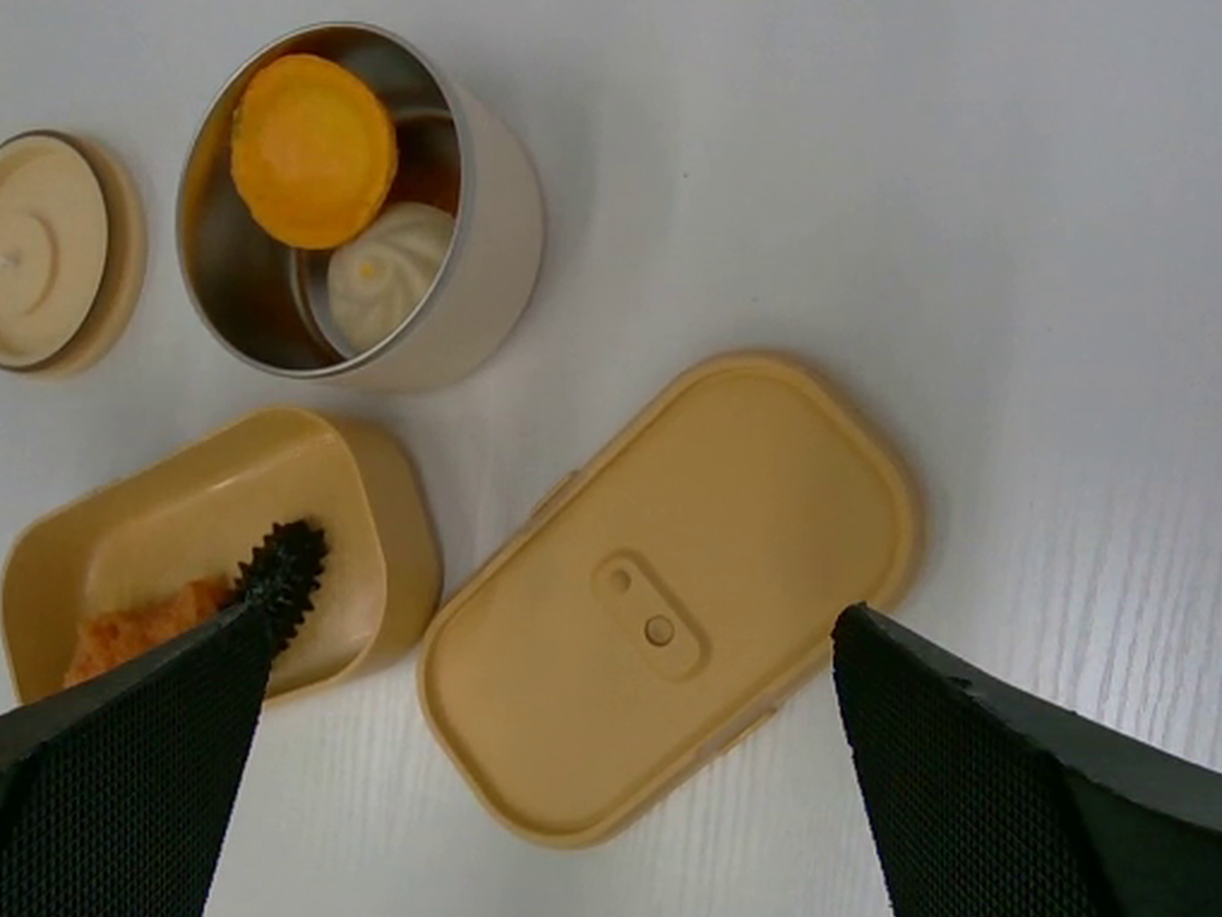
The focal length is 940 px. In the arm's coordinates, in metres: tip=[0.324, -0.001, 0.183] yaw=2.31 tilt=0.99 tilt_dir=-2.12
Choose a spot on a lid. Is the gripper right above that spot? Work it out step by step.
Lid: pixel (673, 591)
Spot straight below the gripper: (748, 588)
Offset right in the picture ≈ -0.025 m
Offset up in the picture ≈ -0.002 m
Picture right, in the arm's axes = (cos(yaw), sin(yaw)) = (cos(2.31), sin(2.31)) = (-0.674, 0.739)
Picture up, in the arm's axes = (-sin(yaw), cos(yaw)) = (-0.739, -0.674)
Move = offset right × picture right + offset up × picture up = -0.025 × (-0.674, 0.739) + (-0.002) × (-0.739, -0.674) = (0.018, -0.017) m
Target = tip + move = (0.324, -0.001) + (0.018, -0.017) = (0.342, -0.018) m
Distance to move = √(0.018² + (-0.017)²) = 0.025 m
Lined up (within 0.02 m)? 0.025 ≥ 0.02, so no
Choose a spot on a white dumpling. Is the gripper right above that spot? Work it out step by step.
White dumpling: pixel (385, 270)
Spot straight below the gripper: (748, 588)
Offset right in the picture ≈ -0.115 m
Offset up in the picture ≈ 0.104 m
Picture right, in the arm's axes = (cos(yaw), sin(yaw)) = (cos(2.31), sin(2.31)) = (-0.674, 0.739)
Picture up, in the arm's axes = (-sin(yaw), cos(yaw)) = (-0.739, -0.674)
Move = offset right × picture right + offset up × picture up = -0.115 × (-0.674, 0.739) + 0.104 × (-0.739, -0.674) = (0.001, -0.155) m
Target = tip + move = (0.324, -0.001) + (0.001, -0.155) = (0.325, -0.156) m
Distance to move = √(0.001² + (-0.155)²) = 0.155 m
Lined up (within 0.02 m)? 0.155 ≥ 0.02, so no
